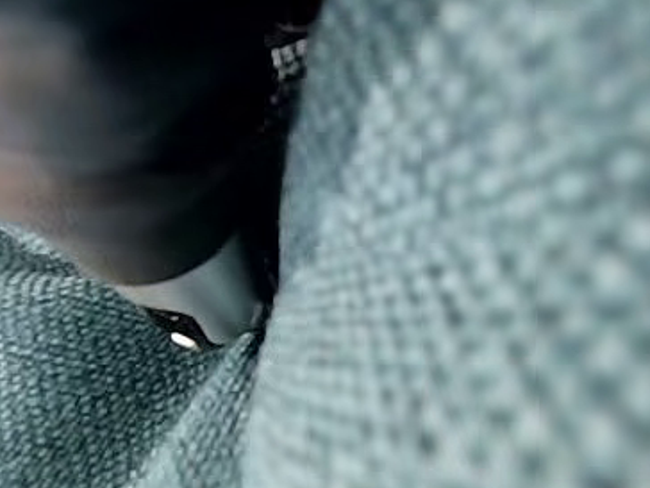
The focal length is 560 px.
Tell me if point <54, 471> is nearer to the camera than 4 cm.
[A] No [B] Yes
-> [A]
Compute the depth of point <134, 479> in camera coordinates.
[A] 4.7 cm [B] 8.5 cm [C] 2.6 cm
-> [B]
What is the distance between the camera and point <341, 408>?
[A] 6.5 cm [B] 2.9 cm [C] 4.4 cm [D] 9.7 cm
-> [A]
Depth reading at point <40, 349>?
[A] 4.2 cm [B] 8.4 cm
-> [B]
